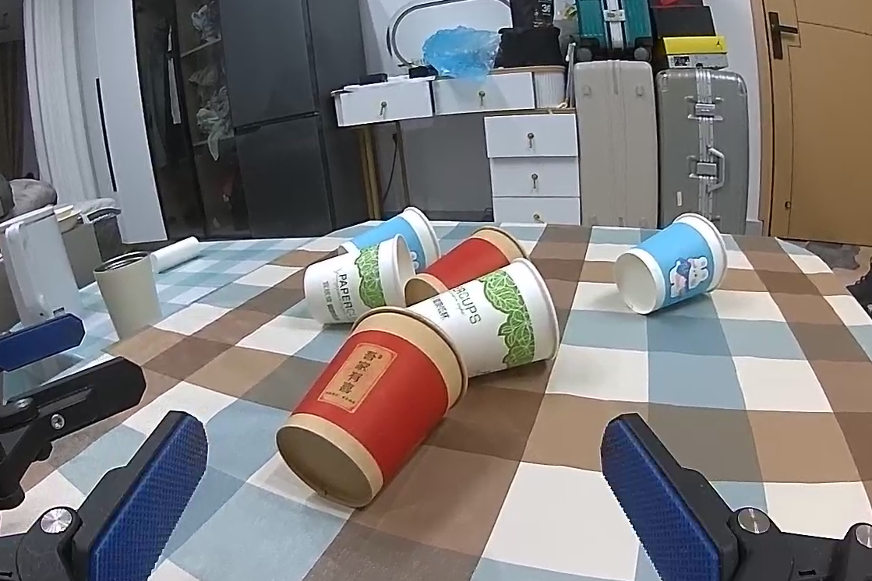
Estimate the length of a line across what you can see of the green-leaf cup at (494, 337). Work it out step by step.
Real size: about 6.0 cm
Edge pixels: (469, 281), (508, 369)
Apparent size = sqrt((508 - 469)^2 + (369 - 281)^2) = 96 px
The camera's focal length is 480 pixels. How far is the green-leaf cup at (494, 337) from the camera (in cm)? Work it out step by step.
Distance = focal length * real size / apparent size = 480 * 6.0 / 96 = 30.0 cm
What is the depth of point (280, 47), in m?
1.868
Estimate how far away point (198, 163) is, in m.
2.424
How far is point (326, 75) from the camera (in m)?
1.954
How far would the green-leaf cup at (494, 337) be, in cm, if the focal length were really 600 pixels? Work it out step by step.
Distance = focal length * real size / apparent size = 600 * 6.0 / 96 = 37.5 cm
